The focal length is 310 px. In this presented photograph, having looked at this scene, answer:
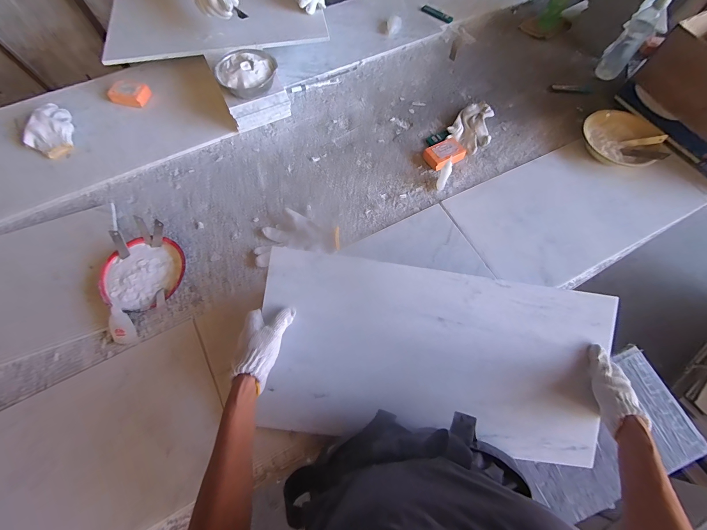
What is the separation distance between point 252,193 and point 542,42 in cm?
103.9

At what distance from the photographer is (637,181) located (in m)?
0.760

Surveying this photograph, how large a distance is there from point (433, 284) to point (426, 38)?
3.076 ft

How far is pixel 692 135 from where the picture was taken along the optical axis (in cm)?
75.7

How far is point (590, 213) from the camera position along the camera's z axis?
0.767 m

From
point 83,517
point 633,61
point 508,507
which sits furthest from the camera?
point 633,61

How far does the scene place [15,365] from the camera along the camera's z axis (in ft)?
1.999

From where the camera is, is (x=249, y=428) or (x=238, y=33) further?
(x=238, y=33)

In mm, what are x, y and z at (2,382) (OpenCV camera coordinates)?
(-691, 232, 603)

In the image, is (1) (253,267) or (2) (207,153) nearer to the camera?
(1) (253,267)

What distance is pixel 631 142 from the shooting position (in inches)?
30.71

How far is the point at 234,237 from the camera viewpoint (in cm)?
72.1

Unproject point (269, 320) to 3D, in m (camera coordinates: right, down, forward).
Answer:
(-0.137, 0.091, 0.500)

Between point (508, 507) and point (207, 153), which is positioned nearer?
point (508, 507)

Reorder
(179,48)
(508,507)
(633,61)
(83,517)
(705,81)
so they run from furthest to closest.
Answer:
(633,61) > (179,48) > (705,81) > (83,517) > (508,507)

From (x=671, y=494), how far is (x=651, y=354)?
5.768ft

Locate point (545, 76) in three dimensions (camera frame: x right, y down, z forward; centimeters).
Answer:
(59.4, -58.3, 94.5)

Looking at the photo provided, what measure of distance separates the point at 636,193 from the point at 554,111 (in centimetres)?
32.0

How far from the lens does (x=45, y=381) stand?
0.601 m

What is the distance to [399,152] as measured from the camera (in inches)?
32.67

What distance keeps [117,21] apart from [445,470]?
1.316 m

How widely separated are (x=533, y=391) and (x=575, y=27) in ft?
4.014

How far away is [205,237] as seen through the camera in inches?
28.34
